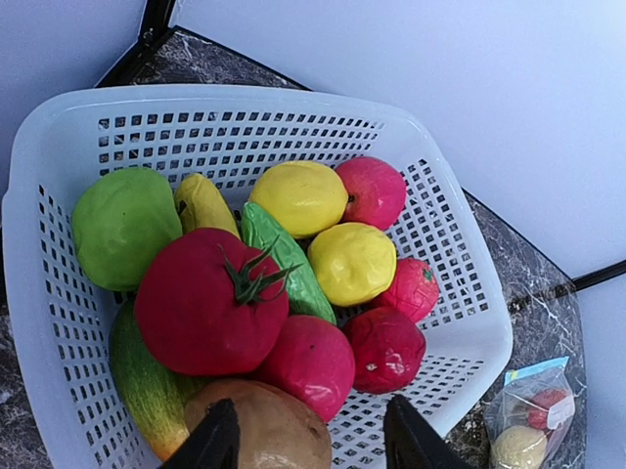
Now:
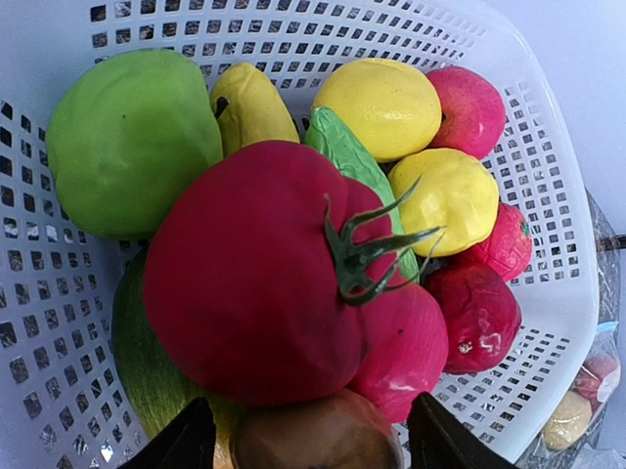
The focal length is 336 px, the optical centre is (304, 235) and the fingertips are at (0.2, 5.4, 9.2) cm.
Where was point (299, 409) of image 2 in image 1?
[222, 382]
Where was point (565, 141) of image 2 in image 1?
[460, 201]
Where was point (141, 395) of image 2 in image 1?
[136, 398]
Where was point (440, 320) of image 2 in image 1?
[344, 343]
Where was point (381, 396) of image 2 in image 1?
[302, 392]
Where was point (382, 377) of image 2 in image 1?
[301, 378]
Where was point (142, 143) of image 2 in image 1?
[134, 228]
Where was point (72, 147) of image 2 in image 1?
[93, 229]
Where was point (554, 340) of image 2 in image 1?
[469, 363]
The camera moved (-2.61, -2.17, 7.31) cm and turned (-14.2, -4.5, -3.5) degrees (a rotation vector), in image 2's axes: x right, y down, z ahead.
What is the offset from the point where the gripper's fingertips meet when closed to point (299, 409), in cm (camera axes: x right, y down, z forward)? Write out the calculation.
In image 1: (222, 382)
Lens distortion: large, but it mostly cancels out here
Corrected for the turn = (222, 382) rotated by (14.2, 4.5, 3.5) degrees = (249, 285)
Disparity in y = 285 − 409 = -124 px
Pixels from centre = 285 − 235 = 50 px
Depth = (focal length × move down − pixels from centre × move ahead) / disparity = (336 × (-2.17) − 50 × 7.31) / (-124) = (-729.12 − 365.5) / (-124) = -1094.62 / (-124) = 8.8 cm
Right of the camera ≈ -0.1 cm
Down from the camera ≈ 5.1 cm
From the fingertips = (right, down, depth) − fingertips = (-0.1, 5.1, 8.8) − (0.2, 5.4, 9.2) = (-0.3, -0.3, -0.4) cm
Between the fingers? yes
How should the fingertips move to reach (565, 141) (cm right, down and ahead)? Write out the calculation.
In image 1: (460, 201)
Lens distortion: too large to triangulate
Depth ≈ 20.1 cm
Right of the camera ≈ 20.6 cm
Down from the camera ≈ -7.4 cm
From the fingertips = (right, down, depth) − fingertips = (20.6, -7.4, 20.1) − (0.2, 5.4, 9.2) = (20.4, -12.8, 10.9) cm
Between the fingers? no
